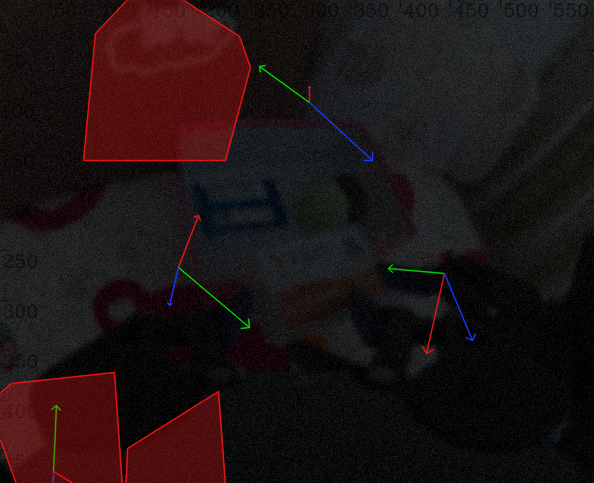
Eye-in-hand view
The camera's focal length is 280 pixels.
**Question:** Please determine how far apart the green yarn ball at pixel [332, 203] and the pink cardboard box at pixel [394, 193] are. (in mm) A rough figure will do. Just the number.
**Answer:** 96

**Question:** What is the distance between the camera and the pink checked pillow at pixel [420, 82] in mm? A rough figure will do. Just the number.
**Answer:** 392

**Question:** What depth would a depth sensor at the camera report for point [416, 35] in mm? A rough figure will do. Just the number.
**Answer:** 314

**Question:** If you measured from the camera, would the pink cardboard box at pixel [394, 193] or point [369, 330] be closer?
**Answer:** point [369, 330]

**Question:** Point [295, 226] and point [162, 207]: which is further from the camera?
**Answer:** point [295, 226]

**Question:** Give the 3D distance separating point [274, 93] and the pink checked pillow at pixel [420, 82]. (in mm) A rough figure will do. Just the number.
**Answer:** 253

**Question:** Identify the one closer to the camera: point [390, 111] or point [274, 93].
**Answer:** point [274, 93]

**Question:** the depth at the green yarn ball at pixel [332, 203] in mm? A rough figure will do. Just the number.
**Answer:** 383

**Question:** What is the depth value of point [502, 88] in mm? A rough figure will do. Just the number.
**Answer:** 419

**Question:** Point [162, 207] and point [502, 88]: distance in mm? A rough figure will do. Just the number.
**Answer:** 695

